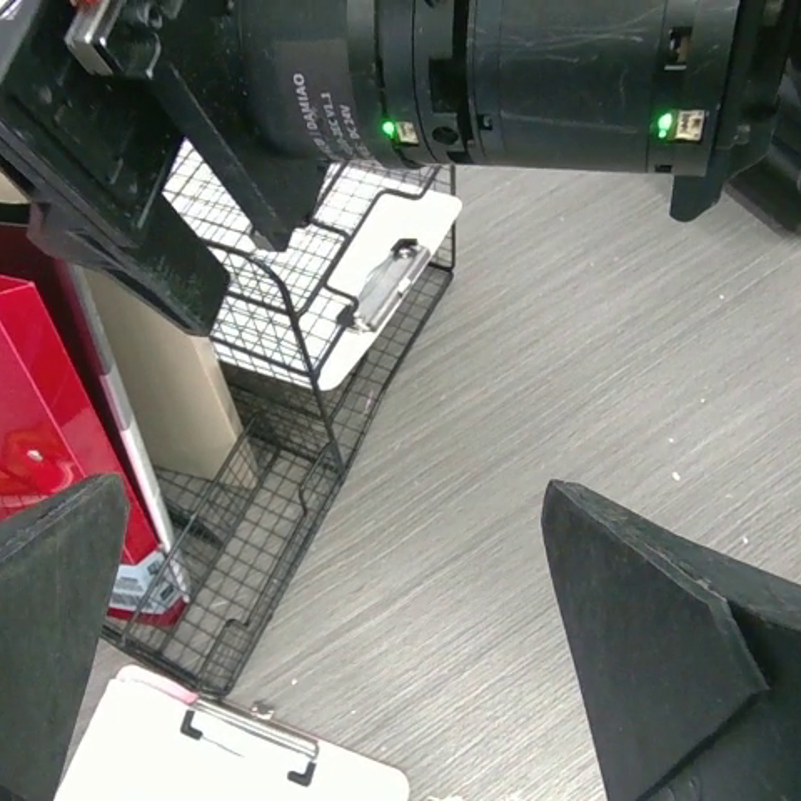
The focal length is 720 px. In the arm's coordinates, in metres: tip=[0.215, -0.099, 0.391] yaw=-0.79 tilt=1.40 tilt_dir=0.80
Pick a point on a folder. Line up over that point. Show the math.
Folder: at (174, 746)
Where the gripper would land: (412, 717)
Offset right in the image ≈ -0.160 m
Offset up in the image ≈ -0.016 m
Image right, in the arm's axes = (cos(yaw), sin(yaw)) = (cos(-0.79), sin(-0.79)) = (0.704, -0.710)
Image up, in the arm's axes = (-sin(yaw), cos(yaw)) = (0.710, 0.704)
Move = offset right * image right + offset up * image up = -0.160 * (0.704, -0.710) + (-0.016) * (0.710, 0.704) = (-0.124, 0.102) m
Goal = tip + move = (0.215, -0.099) + (-0.124, 0.102) = (0.091, 0.003) m
Length of the move = sqrt((-0.124)^2 + 0.102^2) = 0.161 m
Lined up before the move (within 0.02 m)? 0.161 >= 0.02, so no
